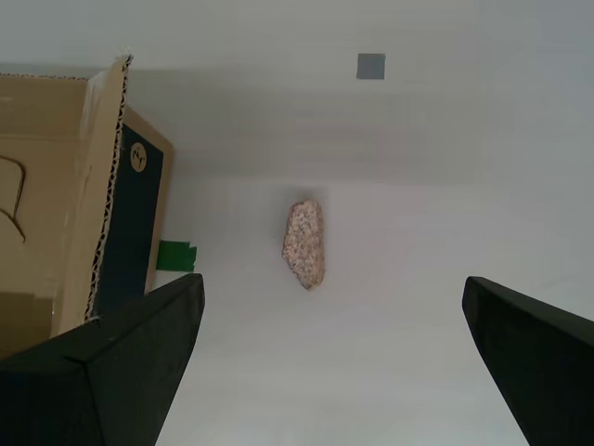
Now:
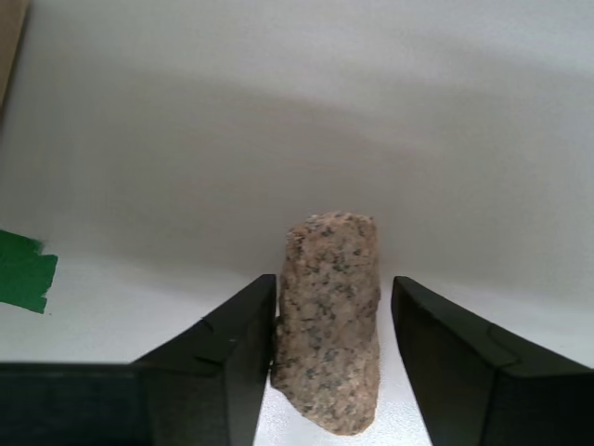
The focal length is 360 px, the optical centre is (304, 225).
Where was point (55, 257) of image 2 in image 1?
[195, 247]
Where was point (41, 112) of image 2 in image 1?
[182, 192]
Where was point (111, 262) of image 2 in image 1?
[218, 245]
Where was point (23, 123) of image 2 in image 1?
[175, 198]
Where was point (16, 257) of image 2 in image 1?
[177, 252]
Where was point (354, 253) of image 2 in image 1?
[311, 212]
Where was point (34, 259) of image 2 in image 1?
[187, 250]
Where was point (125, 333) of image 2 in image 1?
[228, 274]
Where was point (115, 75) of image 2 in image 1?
[211, 173]
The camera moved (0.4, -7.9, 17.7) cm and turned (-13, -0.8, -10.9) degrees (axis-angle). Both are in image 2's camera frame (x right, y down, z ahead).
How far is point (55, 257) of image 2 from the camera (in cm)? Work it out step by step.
Match in image 1: (195, 247)
Lens distortion: small
Corrected for the turn = (195, 247) rotated by (13, 0.8, 10.9) degrees = (204, 144)
Shift in x = 204 - 55 = 149 px
Pixels from centre = 204 - 304 = -100 px
Depth = (focal length · move right - pixels from centre · move ahead) / shift = (360 · 0.4 - (-100) · 17.7) / 149 = (144 - (-1770)) / 149 = 1914 / 149 = 12.8 cm
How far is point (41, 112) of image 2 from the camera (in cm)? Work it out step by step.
Match in image 1: (182, 192)
Lens distortion: small
Corrected for the turn = (182, 192) rotated by (13, 0.8, 10.9) degrees = (198, 83)
Shift in x = 198 - 41 = 157 px
Pixels from centre = 198 - 304 = -106 px
Depth = (focal length · move right - pixels from centre · move ahead) / shift = (360 · 0.4 - (-106) · 17.7) / 157 = (144 - (-1876.2)) / 157 = 2020.2 / 157 = 12.9 cm
